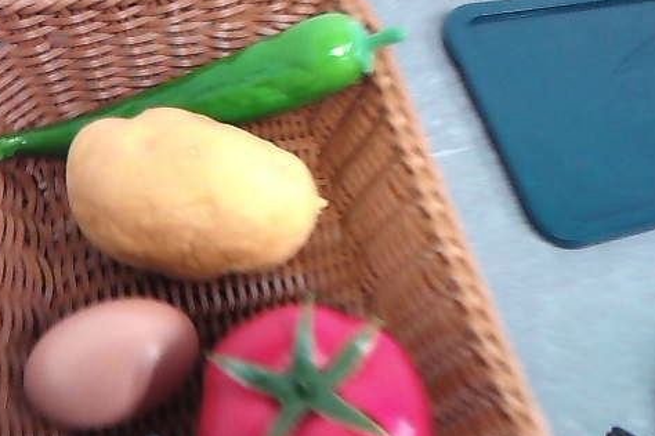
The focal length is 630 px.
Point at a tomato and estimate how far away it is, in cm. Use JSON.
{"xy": [315, 420], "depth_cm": 19.6}
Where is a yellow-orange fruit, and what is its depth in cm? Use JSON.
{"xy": [187, 192], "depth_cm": 23.2}
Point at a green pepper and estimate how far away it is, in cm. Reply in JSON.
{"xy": [213, 90], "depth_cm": 27.9}
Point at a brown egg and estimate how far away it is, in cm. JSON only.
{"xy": [108, 360], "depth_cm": 22.3}
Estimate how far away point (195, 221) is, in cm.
23.3
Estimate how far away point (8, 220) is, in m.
0.26
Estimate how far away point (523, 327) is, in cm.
30.8
